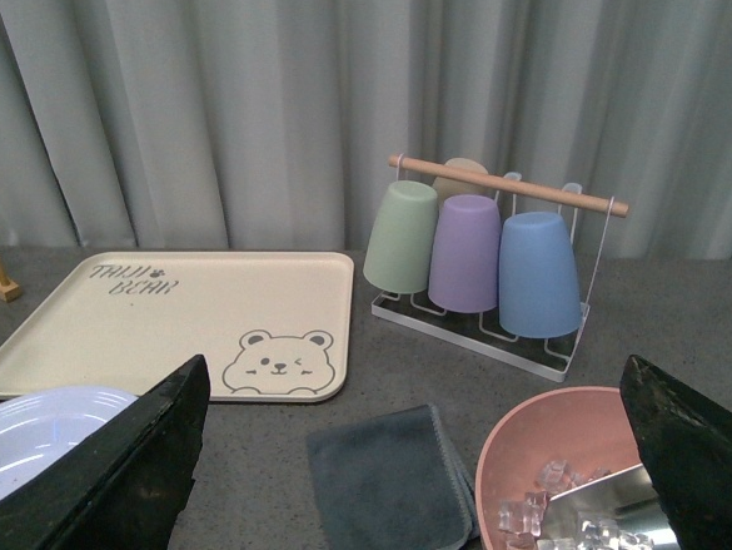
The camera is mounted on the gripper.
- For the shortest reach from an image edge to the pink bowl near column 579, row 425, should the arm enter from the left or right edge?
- right
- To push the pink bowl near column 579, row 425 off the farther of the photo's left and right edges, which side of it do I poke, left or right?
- right
